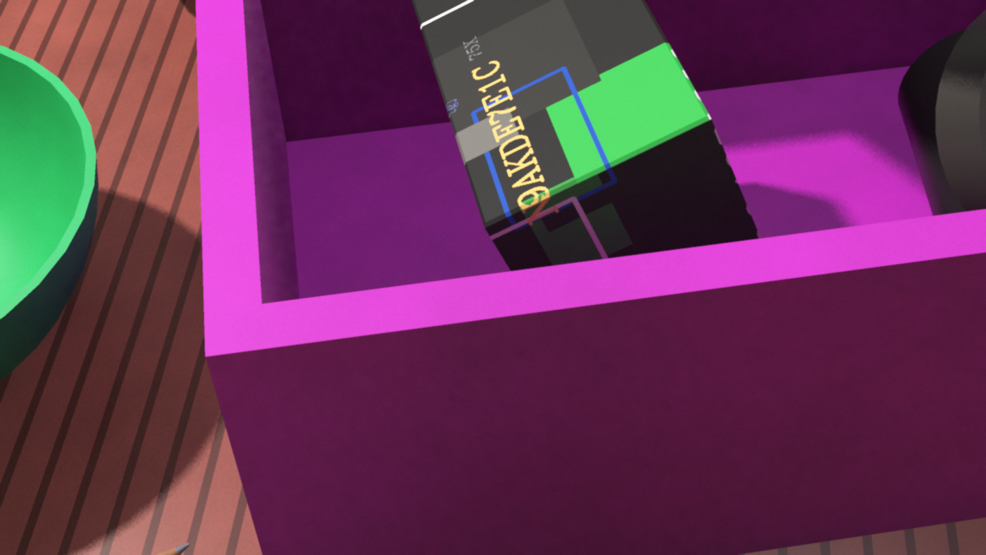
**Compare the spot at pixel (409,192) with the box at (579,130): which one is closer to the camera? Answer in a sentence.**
Between the spot at pixel (409,192) and the box at (579,130), the one more in the foreground is the box at (579,130).

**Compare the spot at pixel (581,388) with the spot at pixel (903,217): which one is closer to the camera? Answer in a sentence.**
Between the spot at pixel (581,388) and the spot at pixel (903,217), the one more in the foreground is the spot at pixel (581,388).

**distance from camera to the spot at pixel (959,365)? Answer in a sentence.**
The distance from the camera to the spot at pixel (959,365) is 13.5in.

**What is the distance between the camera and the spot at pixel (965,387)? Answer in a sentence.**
The spot at pixel (965,387) has a depth from the camera of 13.8in.

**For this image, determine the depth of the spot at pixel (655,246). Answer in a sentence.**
In camera coordinates, the spot at pixel (655,246) has a depth of 13.8in.

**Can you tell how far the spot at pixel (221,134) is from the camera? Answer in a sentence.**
From the viewpoint of this photo, the spot at pixel (221,134) is 13.4in away.

